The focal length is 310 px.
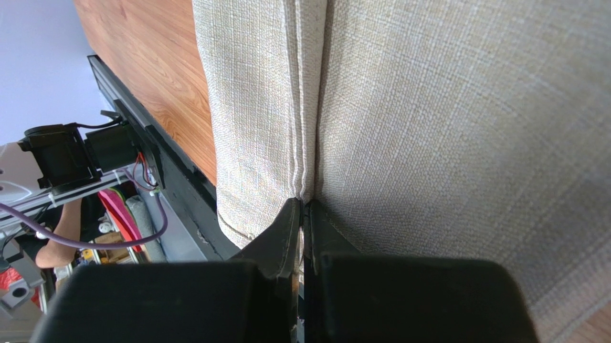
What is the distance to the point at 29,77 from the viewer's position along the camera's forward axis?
60.7cm

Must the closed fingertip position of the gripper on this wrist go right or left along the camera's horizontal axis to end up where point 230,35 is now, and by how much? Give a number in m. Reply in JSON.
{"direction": "left", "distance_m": 0.031}

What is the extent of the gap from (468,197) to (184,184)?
333 mm

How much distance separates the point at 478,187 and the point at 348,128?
0.047m

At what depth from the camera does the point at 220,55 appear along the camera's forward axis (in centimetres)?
14.9

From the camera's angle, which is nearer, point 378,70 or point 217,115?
point 378,70

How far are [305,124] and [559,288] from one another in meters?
0.092

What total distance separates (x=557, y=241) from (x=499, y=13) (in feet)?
0.175

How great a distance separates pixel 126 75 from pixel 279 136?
372 millimetres

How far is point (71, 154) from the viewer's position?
1.335ft

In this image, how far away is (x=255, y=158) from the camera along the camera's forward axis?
0.157 meters

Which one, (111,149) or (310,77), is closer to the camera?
(310,77)

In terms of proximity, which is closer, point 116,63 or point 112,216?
point 116,63

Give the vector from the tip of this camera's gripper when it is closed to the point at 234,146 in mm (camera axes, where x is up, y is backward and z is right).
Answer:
(30, -19, -36)

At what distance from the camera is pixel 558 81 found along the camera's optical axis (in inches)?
2.40

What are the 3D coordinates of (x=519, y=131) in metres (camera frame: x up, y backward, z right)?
(0.009, -0.069, 0.049)

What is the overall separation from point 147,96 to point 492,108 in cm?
36.5

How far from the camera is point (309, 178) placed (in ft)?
0.438

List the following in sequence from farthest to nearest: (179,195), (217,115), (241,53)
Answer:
(179,195), (217,115), (241,53)

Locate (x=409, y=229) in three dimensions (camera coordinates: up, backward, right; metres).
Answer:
(-0.020, -0.105, 0.037)

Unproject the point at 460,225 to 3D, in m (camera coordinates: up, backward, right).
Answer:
(-0.016, -0.089, 0.046)

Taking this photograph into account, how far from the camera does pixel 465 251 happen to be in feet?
0.300

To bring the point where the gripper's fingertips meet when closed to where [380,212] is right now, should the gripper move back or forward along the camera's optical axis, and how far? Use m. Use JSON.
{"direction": "back", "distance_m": 0.037}

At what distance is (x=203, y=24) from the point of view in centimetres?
15.0

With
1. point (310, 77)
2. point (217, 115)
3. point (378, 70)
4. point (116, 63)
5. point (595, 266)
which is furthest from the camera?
point (116, 63)

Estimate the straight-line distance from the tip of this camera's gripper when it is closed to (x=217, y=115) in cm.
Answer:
7.0

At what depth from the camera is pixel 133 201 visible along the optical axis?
788mm
